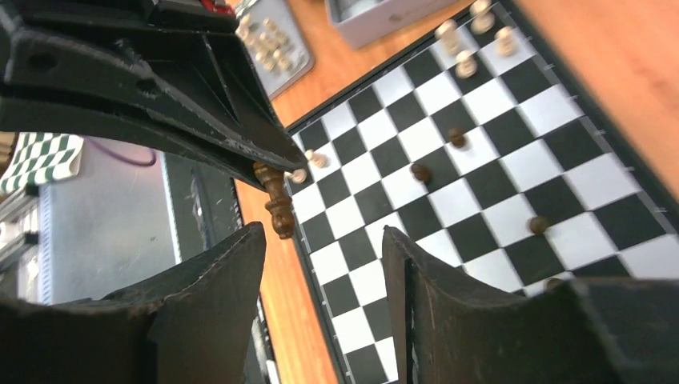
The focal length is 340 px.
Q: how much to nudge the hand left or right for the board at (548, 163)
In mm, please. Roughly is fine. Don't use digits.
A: Right: one hundred eighty-five millimetres.
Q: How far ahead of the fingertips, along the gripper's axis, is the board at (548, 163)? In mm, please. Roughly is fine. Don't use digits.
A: One hundred twenty-one millimetres.
